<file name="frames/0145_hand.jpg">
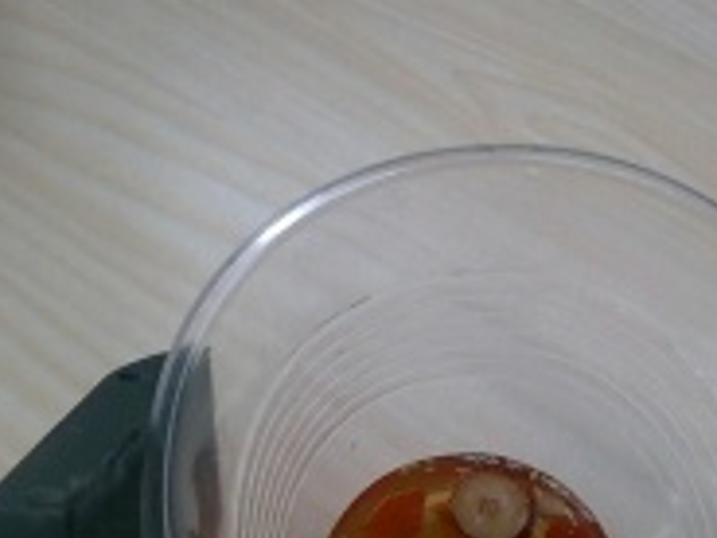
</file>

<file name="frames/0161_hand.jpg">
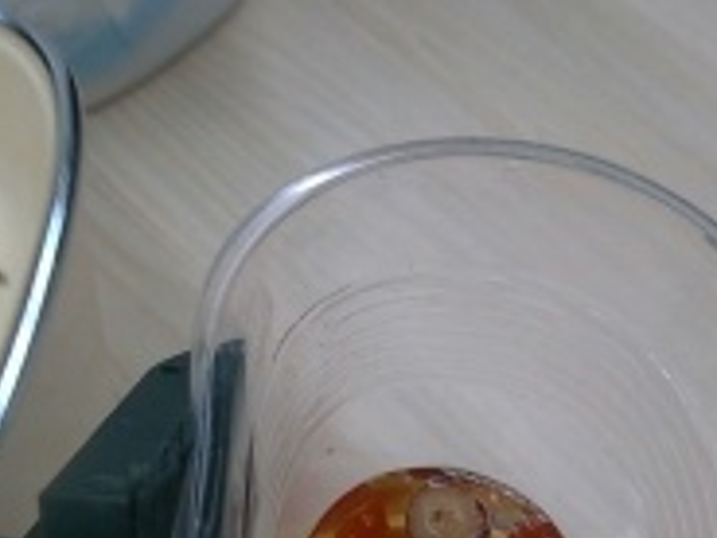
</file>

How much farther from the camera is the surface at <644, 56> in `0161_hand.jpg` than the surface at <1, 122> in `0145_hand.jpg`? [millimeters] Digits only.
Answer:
173
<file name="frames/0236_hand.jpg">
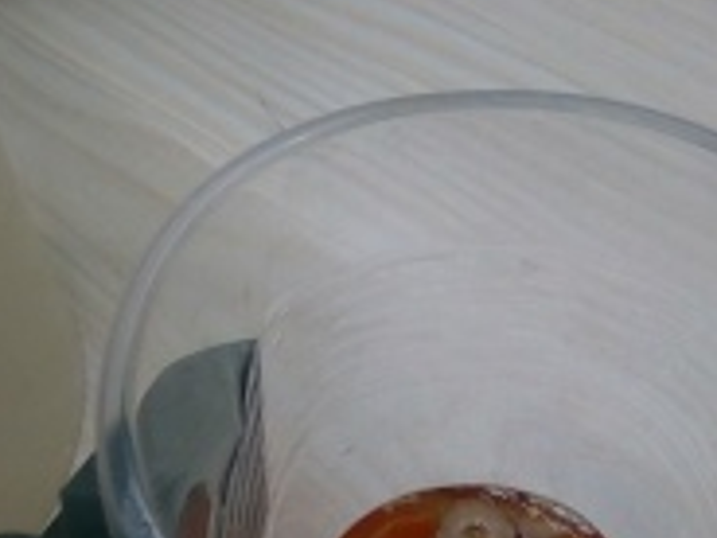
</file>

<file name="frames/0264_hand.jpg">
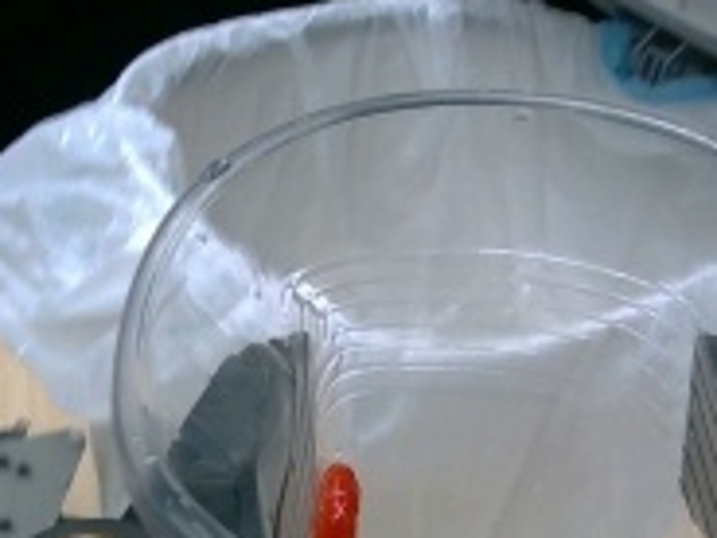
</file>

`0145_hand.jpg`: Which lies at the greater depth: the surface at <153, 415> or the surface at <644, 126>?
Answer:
surface at <644, 126>
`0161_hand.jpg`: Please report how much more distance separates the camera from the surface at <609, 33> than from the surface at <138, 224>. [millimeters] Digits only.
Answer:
104
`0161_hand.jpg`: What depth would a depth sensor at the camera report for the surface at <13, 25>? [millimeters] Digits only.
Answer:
173
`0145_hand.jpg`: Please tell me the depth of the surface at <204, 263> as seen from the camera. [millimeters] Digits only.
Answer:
206
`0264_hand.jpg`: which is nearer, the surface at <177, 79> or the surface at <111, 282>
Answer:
surface at <111, 282>
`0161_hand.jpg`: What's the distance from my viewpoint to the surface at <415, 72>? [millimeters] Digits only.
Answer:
382
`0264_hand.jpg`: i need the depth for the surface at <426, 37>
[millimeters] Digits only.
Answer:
353
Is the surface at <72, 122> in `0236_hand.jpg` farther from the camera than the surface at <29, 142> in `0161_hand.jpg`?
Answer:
Yes.
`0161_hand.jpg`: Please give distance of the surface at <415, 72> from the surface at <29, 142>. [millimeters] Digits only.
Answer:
238
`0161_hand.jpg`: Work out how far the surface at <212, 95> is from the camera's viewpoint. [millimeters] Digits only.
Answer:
359
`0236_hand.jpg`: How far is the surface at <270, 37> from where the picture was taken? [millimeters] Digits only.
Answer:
280
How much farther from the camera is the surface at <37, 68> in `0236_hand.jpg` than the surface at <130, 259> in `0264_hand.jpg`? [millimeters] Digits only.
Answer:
40
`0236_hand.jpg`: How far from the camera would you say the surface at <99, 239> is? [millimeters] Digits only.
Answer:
226
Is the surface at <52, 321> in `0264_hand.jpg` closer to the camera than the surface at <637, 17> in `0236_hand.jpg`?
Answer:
Yes.
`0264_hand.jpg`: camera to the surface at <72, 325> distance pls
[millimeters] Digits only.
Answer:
239
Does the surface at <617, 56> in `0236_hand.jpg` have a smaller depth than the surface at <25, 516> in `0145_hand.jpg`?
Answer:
No.
